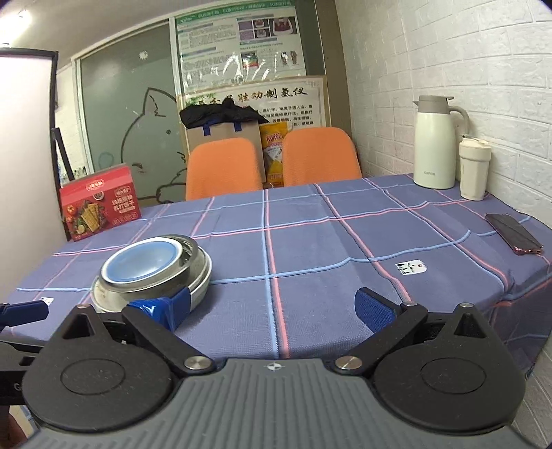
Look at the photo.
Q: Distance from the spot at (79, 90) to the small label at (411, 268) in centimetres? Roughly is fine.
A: 223 centimetres
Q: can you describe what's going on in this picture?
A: a dark gripper reaches in from the bottom of the view, over a table covered with a blue-grey striped cloth. there are stacked bowls and a red box on the left, and a white jug and a lidded container on the right. two orange chairs sit behind the table, with boards and a white brick wall in the background.
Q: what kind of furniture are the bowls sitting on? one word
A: table
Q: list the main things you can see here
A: stacked bowls, red box, white jug, lidded container, dark flat device, striped cloth, orange chairs, gripper
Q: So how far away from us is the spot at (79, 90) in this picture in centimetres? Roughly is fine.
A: 132 centimetres
